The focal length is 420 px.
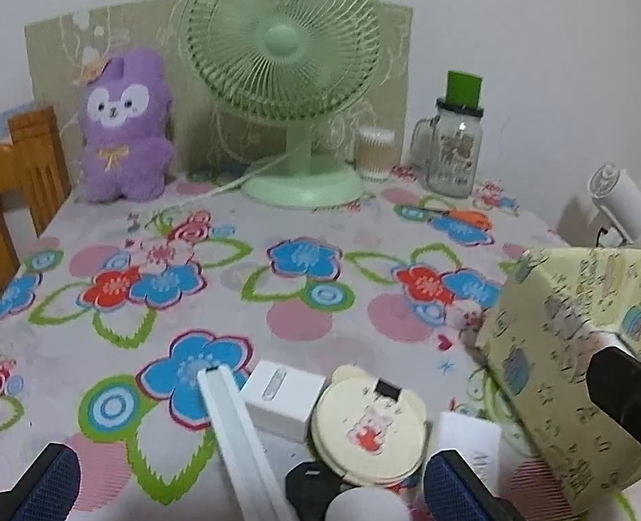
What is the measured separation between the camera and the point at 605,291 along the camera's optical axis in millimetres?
311

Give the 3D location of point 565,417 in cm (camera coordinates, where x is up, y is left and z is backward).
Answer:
(-8.7, -15.6, -21.3)

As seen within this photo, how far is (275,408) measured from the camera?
9.17 inches

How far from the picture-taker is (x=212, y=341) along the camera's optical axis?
308 millimetres

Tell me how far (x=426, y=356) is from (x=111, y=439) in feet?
0.78

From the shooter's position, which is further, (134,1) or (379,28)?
(134,1)

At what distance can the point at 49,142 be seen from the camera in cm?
51.3

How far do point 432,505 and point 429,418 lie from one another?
0.17 meters

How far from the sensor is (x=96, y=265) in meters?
0.39

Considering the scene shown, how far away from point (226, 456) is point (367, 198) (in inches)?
17.41

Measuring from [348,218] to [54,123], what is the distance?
464mm

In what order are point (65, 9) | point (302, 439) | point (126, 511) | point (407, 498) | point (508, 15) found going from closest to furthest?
point (126, 511), point (407, 498), point (302, 439), point (65, 9), point (508, 15)

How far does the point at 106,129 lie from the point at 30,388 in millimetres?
371

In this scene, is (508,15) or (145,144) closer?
(145,144)

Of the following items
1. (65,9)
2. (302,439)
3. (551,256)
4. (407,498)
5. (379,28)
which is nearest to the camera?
(407,498)

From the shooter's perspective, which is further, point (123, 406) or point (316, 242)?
point (316, 242)

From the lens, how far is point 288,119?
462 millimetres

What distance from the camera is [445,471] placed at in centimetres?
9.8

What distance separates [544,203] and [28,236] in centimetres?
103.5

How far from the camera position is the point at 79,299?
0.34 metres

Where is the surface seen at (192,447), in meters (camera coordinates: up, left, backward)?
(-0.112, 0.076, -0.225)

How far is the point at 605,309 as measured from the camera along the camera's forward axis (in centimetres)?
32.3

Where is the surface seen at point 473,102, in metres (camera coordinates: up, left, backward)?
(0.230, -0.224, -0.545)
